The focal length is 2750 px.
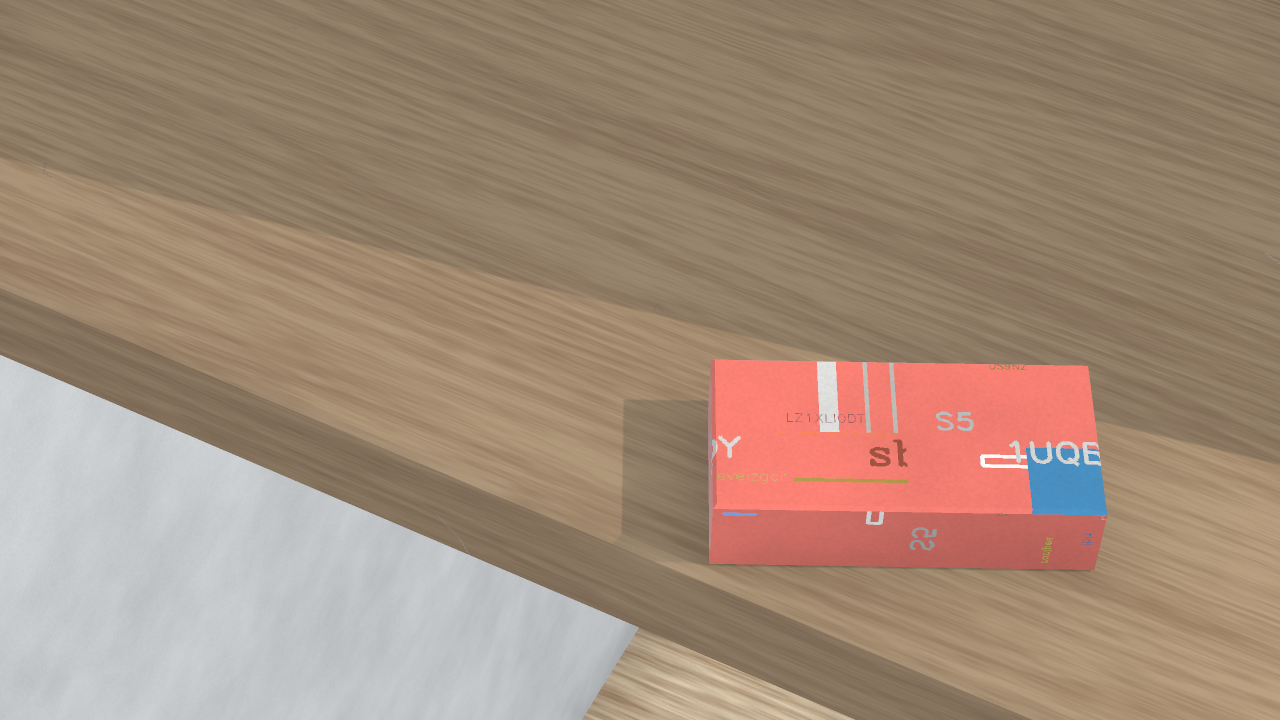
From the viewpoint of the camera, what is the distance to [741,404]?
1.889ft

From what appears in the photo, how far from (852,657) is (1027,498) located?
0.049 m

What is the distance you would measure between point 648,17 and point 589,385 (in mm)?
120

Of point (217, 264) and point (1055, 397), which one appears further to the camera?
point (217, 264)

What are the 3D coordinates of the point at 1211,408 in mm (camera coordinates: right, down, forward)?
(125, 11, 604)

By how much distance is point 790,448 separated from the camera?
1.864 feet

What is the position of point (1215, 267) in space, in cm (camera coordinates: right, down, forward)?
(13.2, -2.1, 63.1)

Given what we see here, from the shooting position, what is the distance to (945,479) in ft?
1.849

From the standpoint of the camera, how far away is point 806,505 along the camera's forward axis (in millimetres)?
559

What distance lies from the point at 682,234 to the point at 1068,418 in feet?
0.355

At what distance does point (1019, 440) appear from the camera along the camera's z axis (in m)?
0.571

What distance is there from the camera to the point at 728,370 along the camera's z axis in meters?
0.582

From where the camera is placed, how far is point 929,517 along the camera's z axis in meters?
0.560

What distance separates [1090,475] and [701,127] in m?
0.145

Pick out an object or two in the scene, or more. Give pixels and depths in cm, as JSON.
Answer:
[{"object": "box", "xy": [903, 465], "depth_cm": 56.6}]

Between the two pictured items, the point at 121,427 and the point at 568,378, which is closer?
the point at 568,378

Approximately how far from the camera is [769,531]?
56.4cm

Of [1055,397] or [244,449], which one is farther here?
[244,449]
